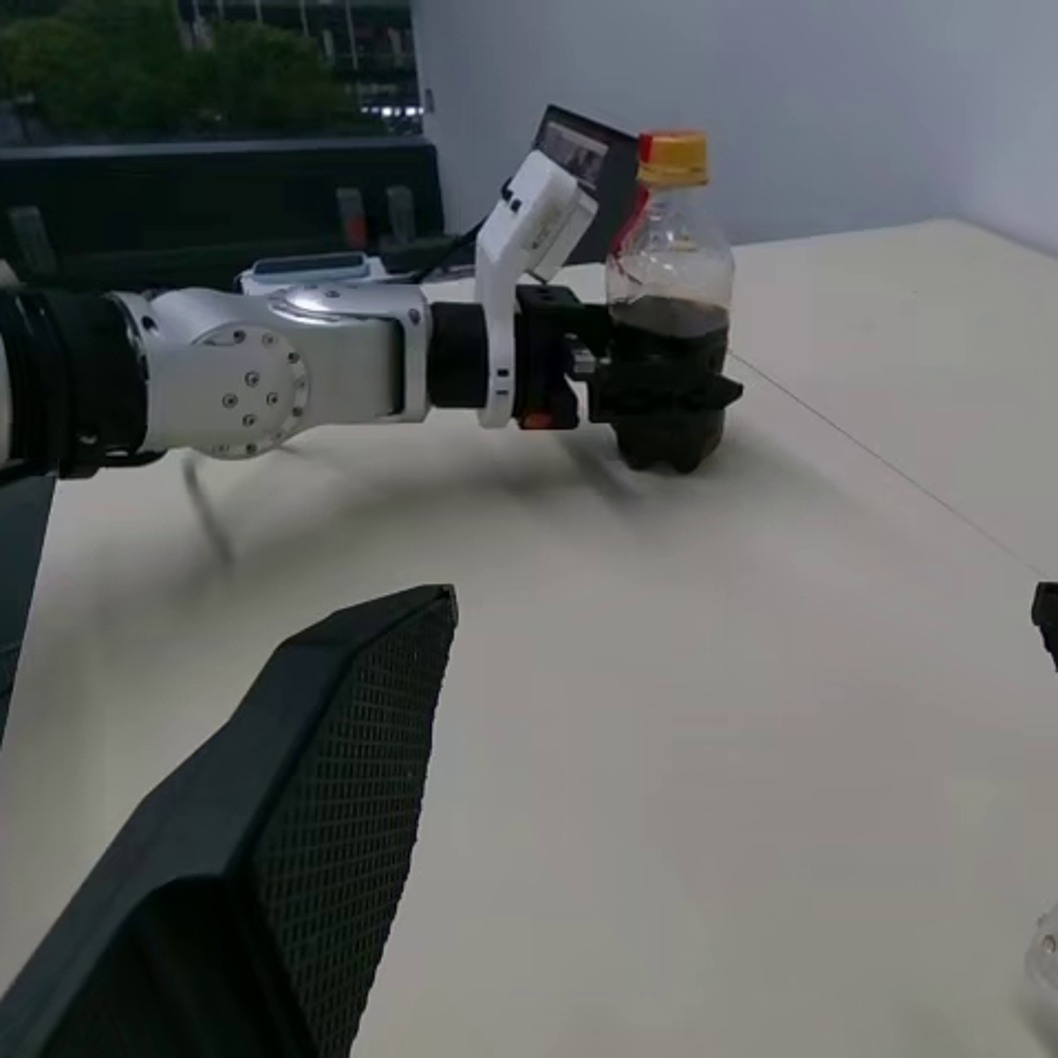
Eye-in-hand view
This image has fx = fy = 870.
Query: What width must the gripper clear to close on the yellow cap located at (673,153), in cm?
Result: Approx. 2.9 cm.
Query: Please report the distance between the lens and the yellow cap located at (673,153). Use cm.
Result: Approx. 37.4 cm.
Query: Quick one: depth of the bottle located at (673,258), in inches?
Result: Approx. 15.1 in.
